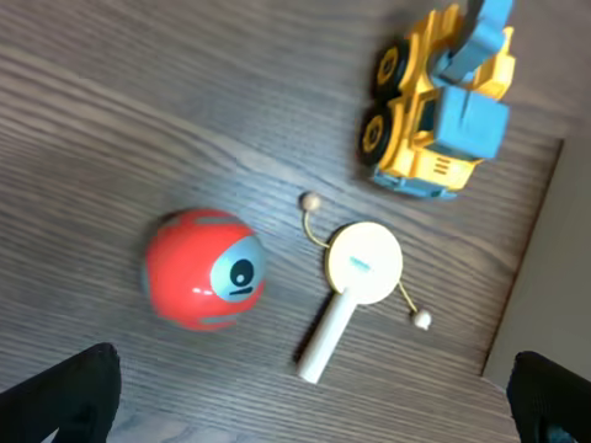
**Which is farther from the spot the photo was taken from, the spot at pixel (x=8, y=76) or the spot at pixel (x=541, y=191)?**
spot at pixel (x=541, y=191)

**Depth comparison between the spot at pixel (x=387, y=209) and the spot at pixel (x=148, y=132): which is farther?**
spot at pixel (x=387, y=209)

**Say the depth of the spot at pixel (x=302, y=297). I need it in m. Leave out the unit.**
0.247

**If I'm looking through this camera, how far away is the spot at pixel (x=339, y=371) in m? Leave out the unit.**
0.255

